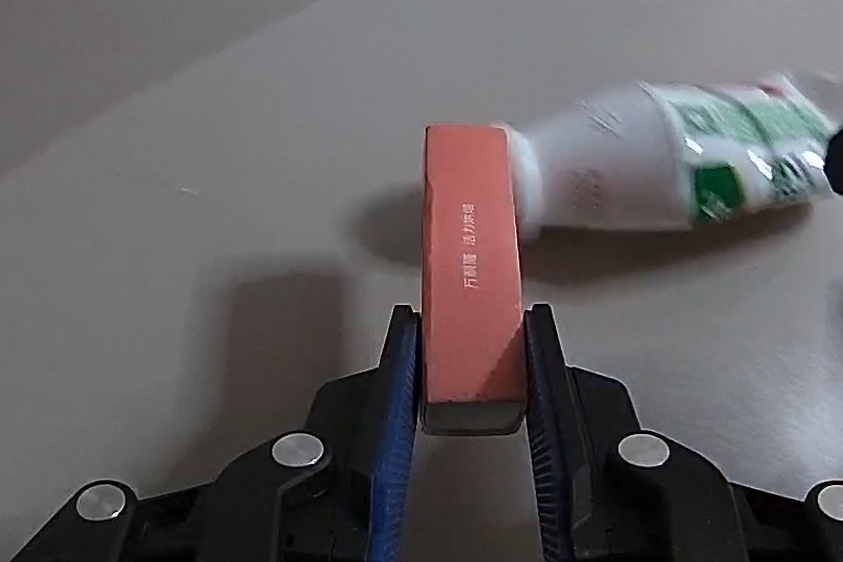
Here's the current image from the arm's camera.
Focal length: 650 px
Q: What distance is the box at (473, 273) from the camera at?
A: The camera is separated from the box at (473, 273) by 0.126m.
Q: Could a parallel gripper set to 0.0086m close around the box at (473, 273)?
A: No.
